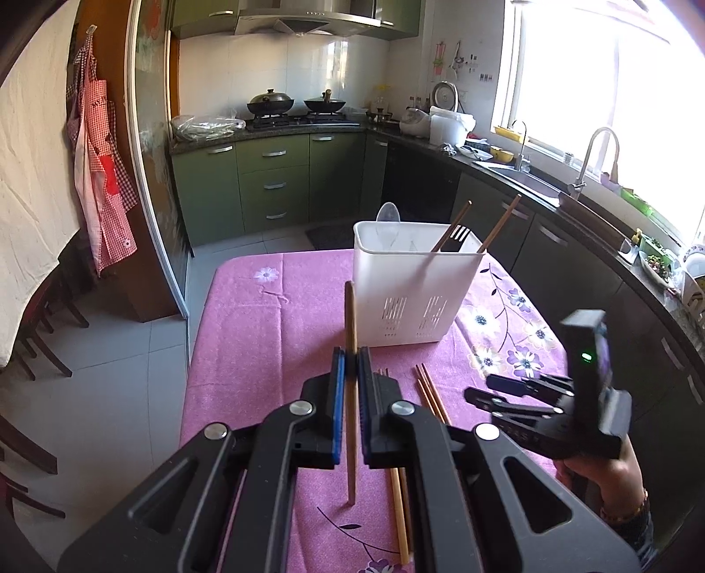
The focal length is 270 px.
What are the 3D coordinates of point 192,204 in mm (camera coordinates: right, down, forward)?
(-1000, -543, 1464)

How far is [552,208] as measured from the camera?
72.3 cm

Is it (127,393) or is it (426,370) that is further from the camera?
(127,393)

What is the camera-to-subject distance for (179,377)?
1020 mm

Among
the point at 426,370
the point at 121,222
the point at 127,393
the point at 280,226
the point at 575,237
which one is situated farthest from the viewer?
the point at 280,226

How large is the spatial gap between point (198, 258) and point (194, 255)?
2.25 inches

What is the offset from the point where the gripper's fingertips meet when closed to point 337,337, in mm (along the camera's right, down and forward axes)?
(-17, 32, 245)

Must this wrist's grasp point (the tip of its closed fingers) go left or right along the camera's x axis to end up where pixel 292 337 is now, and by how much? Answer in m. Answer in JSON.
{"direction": "left", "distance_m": 0.079}

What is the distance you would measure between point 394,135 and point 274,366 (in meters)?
1.542

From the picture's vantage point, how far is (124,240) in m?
0.811

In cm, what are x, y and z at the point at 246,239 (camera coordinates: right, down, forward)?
(-74.0, -36.4, 184.4)

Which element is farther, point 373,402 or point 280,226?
point 280,226

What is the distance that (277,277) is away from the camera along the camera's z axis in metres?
0.466

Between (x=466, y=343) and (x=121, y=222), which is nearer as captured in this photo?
(x=466, y=343)

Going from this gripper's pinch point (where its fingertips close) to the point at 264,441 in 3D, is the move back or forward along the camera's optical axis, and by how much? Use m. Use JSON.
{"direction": "back", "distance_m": 0.066}

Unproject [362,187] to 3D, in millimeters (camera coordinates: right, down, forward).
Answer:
(97, -752, 1907)

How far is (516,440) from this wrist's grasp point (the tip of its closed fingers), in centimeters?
16.2

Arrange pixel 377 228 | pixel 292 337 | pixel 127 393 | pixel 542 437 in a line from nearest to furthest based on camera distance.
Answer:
pixel 542 437 → pixel 377 228 → pixel 292 337 → pixel 127 393

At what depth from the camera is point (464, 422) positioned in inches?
11.07

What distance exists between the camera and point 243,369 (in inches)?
12.68

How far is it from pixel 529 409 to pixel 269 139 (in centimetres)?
173.5

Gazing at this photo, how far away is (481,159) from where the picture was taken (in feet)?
3.598

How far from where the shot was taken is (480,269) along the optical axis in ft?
1.727

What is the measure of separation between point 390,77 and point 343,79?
414 millimetres

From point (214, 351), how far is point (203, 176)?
1.483 m

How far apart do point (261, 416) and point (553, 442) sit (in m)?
0.291

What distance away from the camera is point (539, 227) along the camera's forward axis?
30.38 inches
